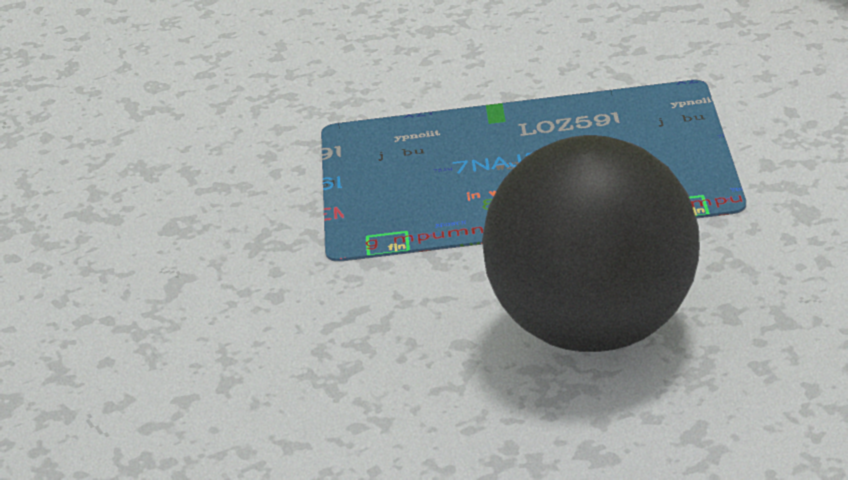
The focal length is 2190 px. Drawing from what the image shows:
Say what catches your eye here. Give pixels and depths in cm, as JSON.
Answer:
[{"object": "card", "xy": [473, 148], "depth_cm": 47.0}]

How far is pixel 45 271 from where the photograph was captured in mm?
450

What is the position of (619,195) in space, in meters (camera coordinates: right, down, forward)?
(0.034, -0.008, 0.384)

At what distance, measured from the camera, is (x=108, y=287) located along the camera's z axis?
44.2 cm

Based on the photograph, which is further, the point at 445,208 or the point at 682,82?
the point at 682,82

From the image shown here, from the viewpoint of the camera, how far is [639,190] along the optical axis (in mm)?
385

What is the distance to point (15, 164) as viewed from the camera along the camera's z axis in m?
0.487

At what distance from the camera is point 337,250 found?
1.454 feet

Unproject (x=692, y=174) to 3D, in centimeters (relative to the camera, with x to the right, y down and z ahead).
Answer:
(5.6, -1.4, 45.2)

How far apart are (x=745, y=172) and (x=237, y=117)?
0.117m

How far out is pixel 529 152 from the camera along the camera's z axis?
0.467 m

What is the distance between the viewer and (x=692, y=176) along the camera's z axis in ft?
1.482

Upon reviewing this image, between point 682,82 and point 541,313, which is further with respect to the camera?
point 682,82

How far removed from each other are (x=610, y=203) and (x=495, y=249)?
23 mm

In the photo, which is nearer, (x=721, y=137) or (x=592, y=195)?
(x=592, y=195)

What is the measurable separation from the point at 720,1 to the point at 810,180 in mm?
81

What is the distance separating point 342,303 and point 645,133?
8.2cm

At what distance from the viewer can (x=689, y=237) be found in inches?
15.39
